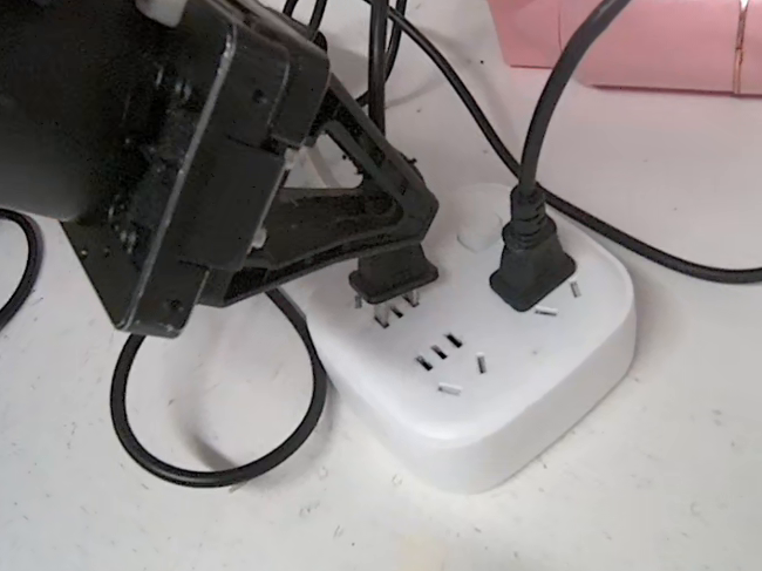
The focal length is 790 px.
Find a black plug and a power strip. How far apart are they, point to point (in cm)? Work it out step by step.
Black plug: pixel (533, 269), depth ≈ 26.0 cm
Power strip: pixel (464, 376), depth ≈ 25.3 cm
Difference across the image ≈ 4.0 cm
Depth difference = 26.0 - 25.3 = 0.7 cm
Straight-line distance = √(difference across the image² + depth difference²) = √(4.0² + 0.7²) = 4.1 cm
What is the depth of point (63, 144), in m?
0.162
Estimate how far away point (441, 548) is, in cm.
25.0
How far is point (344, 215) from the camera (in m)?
0.239
